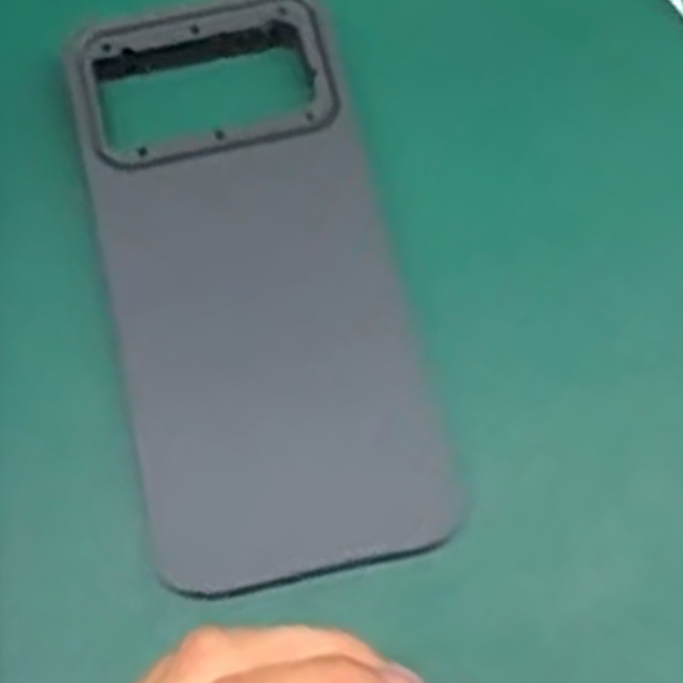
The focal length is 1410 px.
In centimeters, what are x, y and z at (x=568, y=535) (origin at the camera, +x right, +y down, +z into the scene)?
(5.6, 4.8, 35.8)

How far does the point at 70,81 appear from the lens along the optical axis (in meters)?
0.380

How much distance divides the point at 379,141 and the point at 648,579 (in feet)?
0.436

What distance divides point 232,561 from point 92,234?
9.4cm

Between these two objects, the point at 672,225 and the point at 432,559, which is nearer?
the point at 432,559

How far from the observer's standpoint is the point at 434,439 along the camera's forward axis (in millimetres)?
363

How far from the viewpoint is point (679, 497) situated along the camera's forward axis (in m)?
0.366

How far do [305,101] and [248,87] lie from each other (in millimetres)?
17

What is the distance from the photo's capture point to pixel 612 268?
1.260 ft

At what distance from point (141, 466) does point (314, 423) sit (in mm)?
46

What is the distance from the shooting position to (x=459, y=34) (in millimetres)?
392

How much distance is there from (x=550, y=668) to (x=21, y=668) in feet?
0.419

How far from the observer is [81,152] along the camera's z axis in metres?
0.373

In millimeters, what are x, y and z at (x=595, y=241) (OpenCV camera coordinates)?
(69, -27, 386)

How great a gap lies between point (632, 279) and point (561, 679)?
10.9cm

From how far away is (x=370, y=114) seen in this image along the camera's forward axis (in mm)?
382

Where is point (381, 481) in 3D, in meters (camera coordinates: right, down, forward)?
(0.010, 0.035, 0.359)

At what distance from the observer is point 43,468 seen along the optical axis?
354mm

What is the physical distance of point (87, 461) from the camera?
1.165 feet
